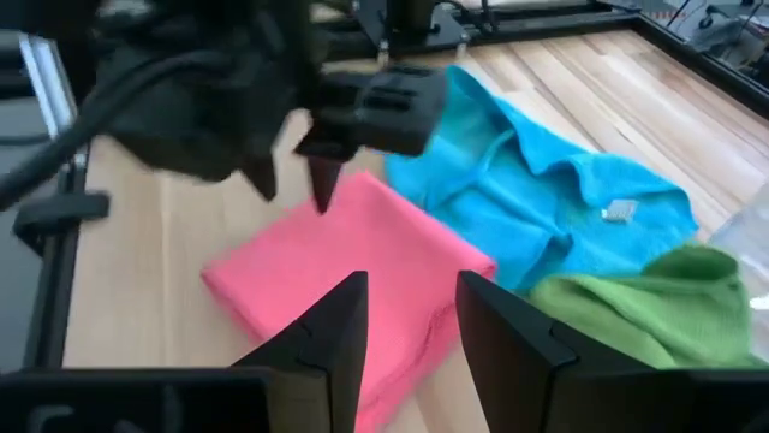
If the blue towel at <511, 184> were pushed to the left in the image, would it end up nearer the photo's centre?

yes

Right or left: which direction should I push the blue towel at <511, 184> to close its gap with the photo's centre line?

left

